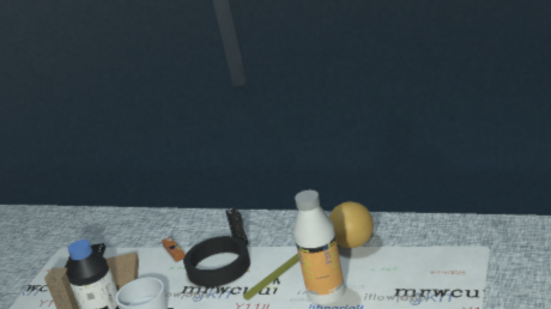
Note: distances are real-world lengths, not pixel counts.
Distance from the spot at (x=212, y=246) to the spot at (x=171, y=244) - 3 in
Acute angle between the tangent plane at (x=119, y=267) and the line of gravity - 90°
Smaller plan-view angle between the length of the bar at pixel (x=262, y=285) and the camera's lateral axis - 46°
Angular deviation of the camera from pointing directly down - 63°
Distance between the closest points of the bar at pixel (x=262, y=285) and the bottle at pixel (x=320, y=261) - 2 in
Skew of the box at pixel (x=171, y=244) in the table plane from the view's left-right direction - 63°
